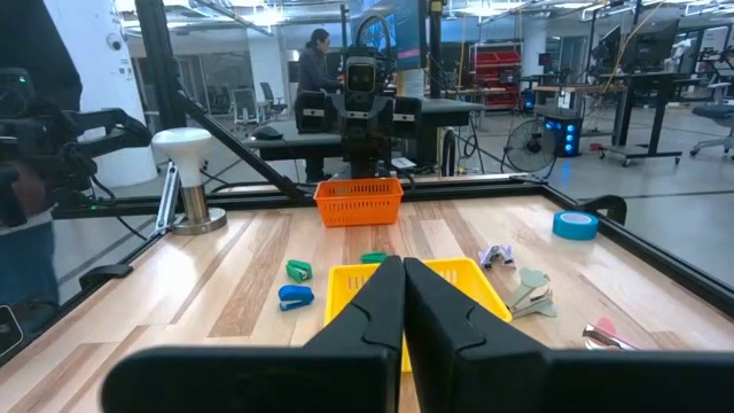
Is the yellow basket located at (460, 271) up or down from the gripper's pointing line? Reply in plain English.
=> In gripper coordinates, pointing straight at the yellow basket located at (460, 271) requires the gripper to move down.
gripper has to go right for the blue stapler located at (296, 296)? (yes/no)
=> No
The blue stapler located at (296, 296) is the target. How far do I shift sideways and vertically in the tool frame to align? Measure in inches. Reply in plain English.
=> To line the gripper up with the blue stapler located at (296, 296) in its own frame, it should move 3.6 inches to the left and 7.3 inches down.
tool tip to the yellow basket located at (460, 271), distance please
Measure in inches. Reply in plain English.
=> Distance from the claw tips to the yellow basket located at (460, 271) is estimated at 11.7 inches.
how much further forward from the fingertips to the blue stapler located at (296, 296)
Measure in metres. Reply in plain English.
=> The fingertips would draw even with the blue stapler located at (296, 296) after a forward move of 0.264 metres.
